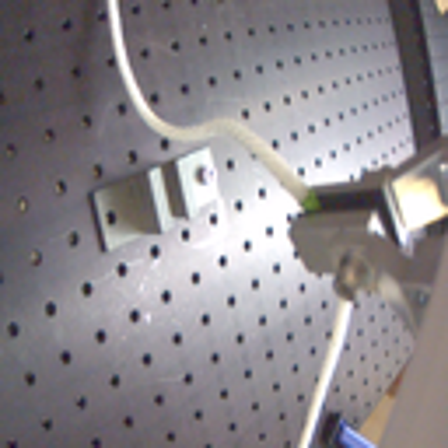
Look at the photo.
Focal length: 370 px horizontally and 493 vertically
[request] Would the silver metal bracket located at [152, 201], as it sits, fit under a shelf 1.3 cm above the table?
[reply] nope
